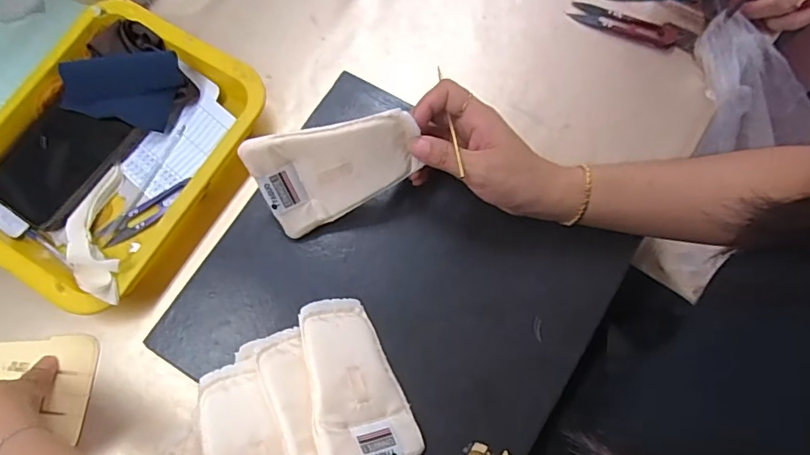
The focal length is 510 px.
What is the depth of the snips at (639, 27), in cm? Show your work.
Endpoints: (568, 13), (694, 43)
Real span ~ 12.7 cm
Span in pixels = sqrt((694 - 568)**2 + (43 - 13)**2) = 130 px
Distance = focal length * real span / span in pixels = 510 * 12.7 / 130 = 49.8 cm
